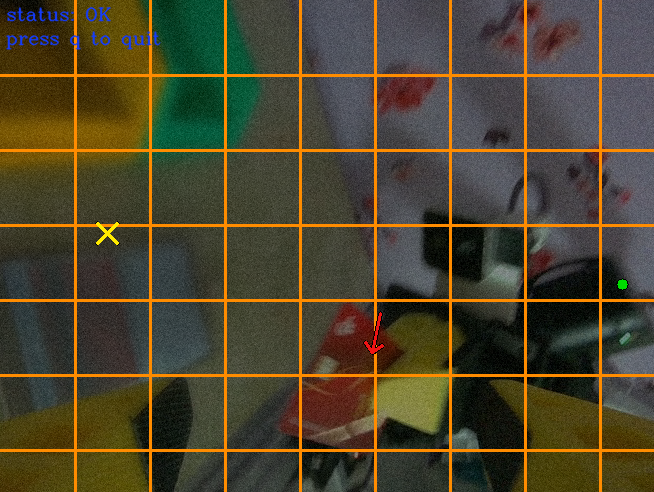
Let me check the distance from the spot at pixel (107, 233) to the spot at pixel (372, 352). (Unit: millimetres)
approx. 214mm
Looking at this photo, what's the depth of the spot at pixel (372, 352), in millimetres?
approx. 184mm
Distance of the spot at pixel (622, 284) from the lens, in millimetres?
approx. 266mm
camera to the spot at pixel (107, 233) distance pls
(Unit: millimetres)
approx. 290mm
